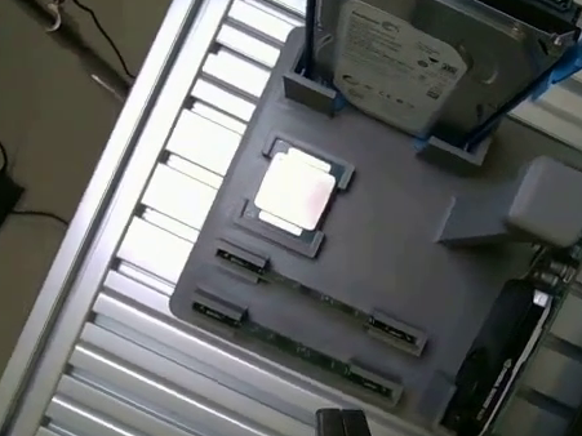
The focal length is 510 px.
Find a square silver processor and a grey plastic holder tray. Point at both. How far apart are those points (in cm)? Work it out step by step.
Square silver processor: pixel (296, 190), depth ~ 31.7 cm
Grey plastic holder tray: pixel (373, 258), depth ~ 33.1 cm
Gap in the image plane ~ 6.5 cm
Depth gap = 33.1 - 31.7 = 1.4 cm
Total distance = sqrt(gap in the image plane**2 + depth gap**2) = sqrt(6.5**2 + 1.4**2) = 6.6 cm
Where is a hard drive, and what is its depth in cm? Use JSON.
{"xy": [427, 48], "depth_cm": 21.7}
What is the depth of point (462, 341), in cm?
33.1
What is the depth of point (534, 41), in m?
0.186
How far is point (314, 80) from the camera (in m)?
0.309
